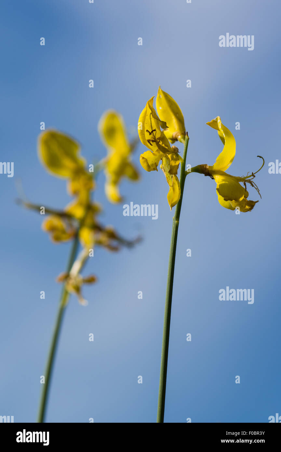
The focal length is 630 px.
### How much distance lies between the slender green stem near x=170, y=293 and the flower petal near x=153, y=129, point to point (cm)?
Roughly 5.5 cm

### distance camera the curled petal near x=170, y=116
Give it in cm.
Roughly 22.0 cm

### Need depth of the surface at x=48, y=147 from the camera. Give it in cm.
Roughly 12.3 cm

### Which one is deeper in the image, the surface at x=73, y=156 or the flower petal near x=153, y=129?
The flower petal near x=153, y=129

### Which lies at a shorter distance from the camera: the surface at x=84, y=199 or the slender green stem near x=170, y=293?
The surface at x=84, y=199

